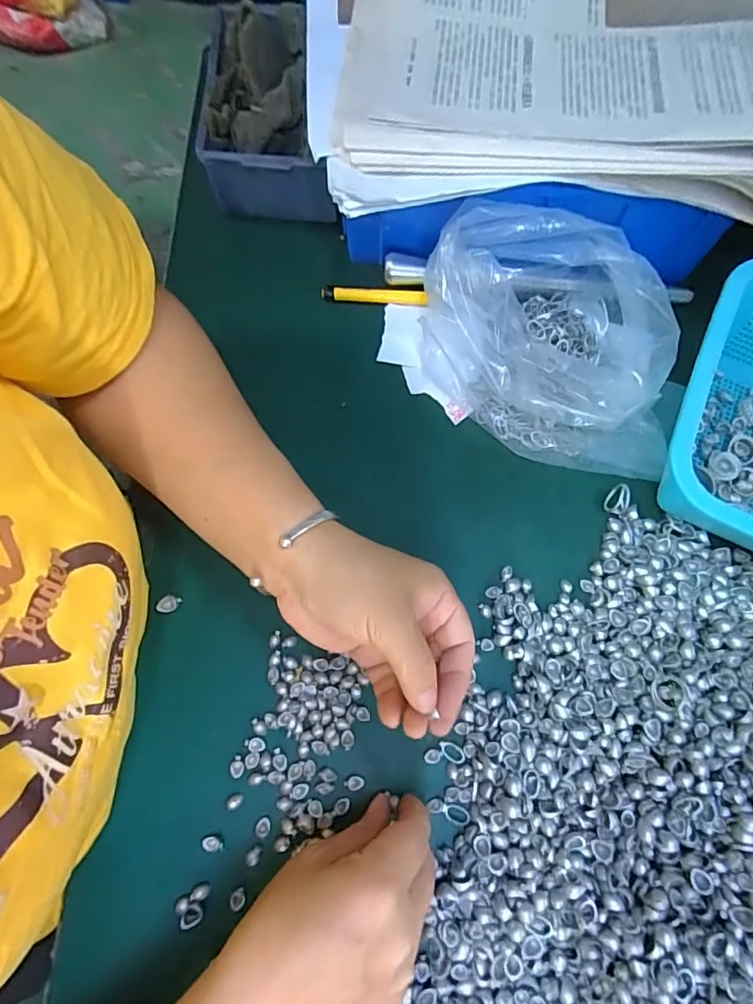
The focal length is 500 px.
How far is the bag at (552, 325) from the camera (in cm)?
33.6
